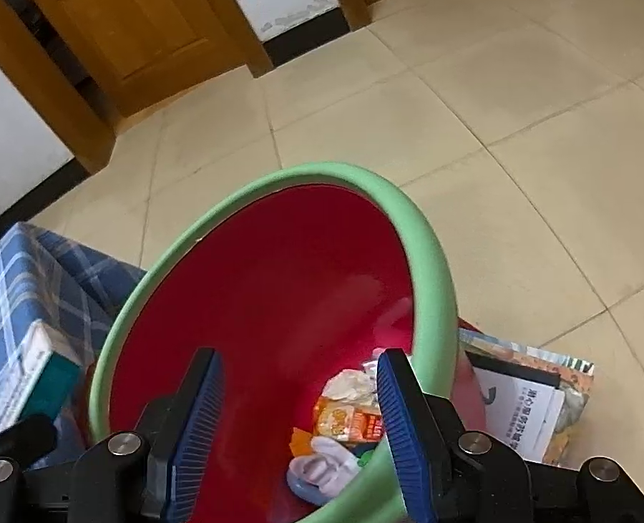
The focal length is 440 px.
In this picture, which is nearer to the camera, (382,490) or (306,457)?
(382,490)

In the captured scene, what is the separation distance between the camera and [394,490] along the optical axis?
0.168 meters

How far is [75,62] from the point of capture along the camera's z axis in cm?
192.7

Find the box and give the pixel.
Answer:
(39,364)

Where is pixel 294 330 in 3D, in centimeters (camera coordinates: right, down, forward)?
(-2.6, 6.5, 41.4)

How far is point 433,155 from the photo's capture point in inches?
41.08

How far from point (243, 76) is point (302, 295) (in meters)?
1.645

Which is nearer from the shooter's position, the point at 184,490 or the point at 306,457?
the point at 184,490

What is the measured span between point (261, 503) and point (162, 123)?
1.828 meters

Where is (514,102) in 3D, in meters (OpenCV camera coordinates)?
(0.513, -0.414, 1.038)

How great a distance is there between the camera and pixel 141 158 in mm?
1704

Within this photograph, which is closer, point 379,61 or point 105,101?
point 379,61

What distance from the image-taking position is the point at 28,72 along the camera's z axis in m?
1.444

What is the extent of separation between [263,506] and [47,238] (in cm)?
40.3

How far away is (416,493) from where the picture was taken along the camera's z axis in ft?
0.246

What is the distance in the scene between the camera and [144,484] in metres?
0.069

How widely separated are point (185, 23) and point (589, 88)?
5.351 ft

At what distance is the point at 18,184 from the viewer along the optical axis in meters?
1.788
